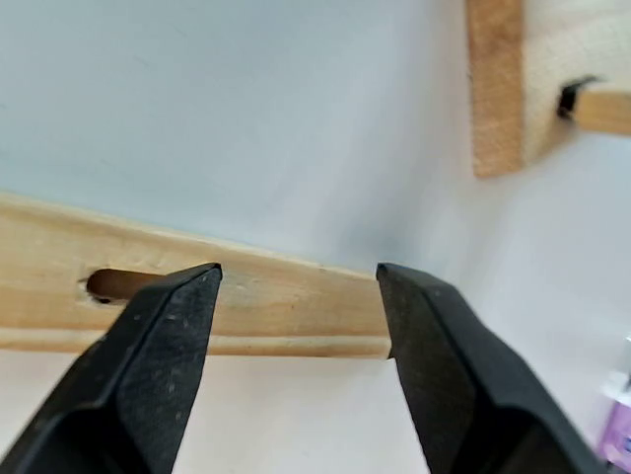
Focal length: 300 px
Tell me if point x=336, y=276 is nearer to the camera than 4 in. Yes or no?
no
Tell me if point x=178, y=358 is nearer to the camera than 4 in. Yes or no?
yes
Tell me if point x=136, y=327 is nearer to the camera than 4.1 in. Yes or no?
yes
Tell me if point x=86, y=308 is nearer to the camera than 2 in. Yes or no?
no
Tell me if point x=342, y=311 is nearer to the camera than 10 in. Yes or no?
yes
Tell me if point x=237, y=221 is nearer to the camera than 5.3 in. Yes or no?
yes
